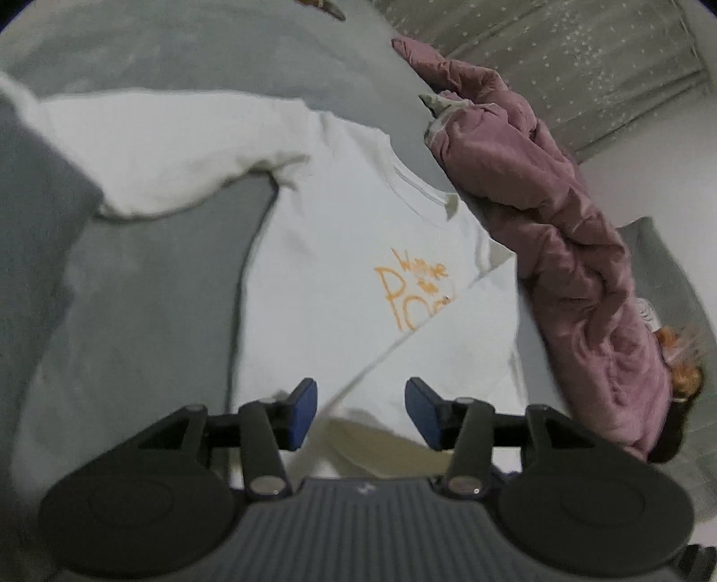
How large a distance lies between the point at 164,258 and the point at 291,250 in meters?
0.09

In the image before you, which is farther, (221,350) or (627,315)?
(627,315)

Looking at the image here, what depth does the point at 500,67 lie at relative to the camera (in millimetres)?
1776

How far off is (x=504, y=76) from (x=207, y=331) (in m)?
2.60

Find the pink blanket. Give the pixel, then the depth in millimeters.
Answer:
[559,215], 501 millimeters

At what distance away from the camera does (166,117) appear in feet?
0.54

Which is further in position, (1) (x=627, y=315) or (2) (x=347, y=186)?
(1) (x=627, y=315)

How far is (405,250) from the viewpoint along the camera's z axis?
0.32m

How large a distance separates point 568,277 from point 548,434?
0.53m

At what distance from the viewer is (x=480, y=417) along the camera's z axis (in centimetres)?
9.0

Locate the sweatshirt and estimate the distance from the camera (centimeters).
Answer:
[323, 268], 23.0 centimeters

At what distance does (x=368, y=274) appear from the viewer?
265 mm

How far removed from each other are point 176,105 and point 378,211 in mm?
205

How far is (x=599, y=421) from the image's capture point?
1.723ft

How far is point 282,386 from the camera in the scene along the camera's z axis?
16.4 cm

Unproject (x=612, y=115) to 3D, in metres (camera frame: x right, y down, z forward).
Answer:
(2.039, -1.590, 1.851)

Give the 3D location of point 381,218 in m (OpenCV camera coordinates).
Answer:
(0.014, -0.084, 0.309)

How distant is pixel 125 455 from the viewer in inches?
2.28

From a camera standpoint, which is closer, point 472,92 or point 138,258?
point 138,258
